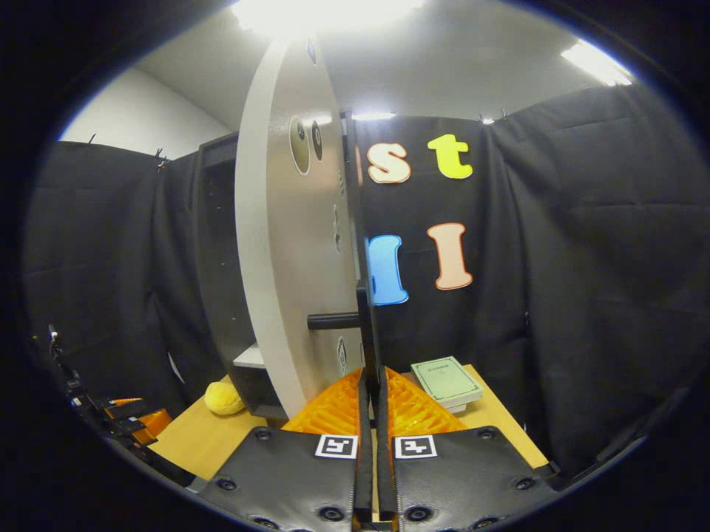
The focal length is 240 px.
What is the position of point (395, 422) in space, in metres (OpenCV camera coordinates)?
(0.015, 0.072, 0.075)

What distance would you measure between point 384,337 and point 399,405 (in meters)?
0.923

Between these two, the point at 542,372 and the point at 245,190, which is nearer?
the point at 245,190

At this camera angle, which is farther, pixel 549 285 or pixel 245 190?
pixel 549 285

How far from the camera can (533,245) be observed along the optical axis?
30.89 inches

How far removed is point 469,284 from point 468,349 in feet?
1.201

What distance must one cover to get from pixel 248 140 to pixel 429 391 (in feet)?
2.569

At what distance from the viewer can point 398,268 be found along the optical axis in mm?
956

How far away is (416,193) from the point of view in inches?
37.70

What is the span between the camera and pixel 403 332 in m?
0.968

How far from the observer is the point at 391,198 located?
0.950 meters

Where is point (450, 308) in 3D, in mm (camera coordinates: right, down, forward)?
(422, 213, 970)

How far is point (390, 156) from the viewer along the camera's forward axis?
0.943m

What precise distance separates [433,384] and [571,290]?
657 mm

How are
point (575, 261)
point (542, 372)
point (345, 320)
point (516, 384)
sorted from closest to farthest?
point (345, 320) → point (575, 261) → point (542, 372) → point (516, 384)

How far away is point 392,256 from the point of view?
95.2cm

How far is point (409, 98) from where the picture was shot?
3.146 ft

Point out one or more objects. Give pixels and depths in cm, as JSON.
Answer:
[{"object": "handle", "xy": [335, 321], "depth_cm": 12.1}]
